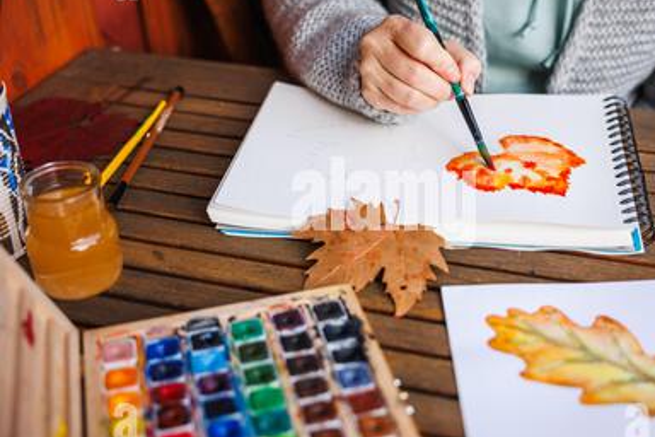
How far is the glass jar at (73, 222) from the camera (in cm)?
64.6
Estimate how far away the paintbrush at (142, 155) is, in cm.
84.2
